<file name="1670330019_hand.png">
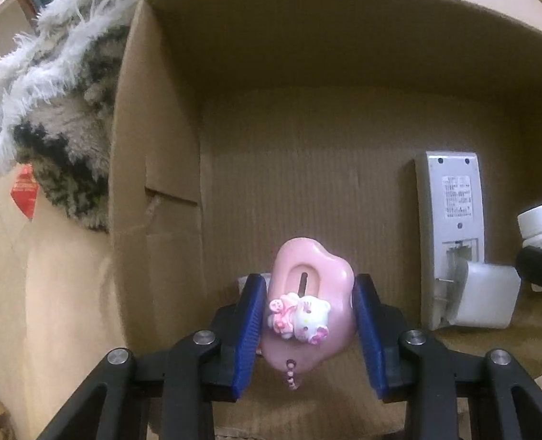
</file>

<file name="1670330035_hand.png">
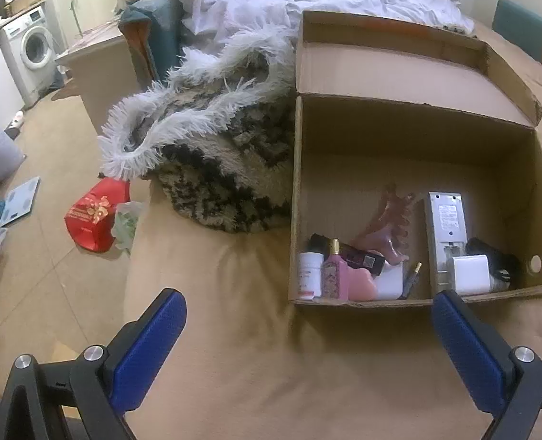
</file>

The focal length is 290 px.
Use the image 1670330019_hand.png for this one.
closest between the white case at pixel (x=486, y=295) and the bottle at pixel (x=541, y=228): bottle
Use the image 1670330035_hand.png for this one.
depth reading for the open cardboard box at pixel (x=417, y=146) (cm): 30.6
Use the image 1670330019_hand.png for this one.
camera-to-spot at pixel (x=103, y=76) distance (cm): 14.8
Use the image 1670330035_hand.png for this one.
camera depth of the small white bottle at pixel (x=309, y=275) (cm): 27.9
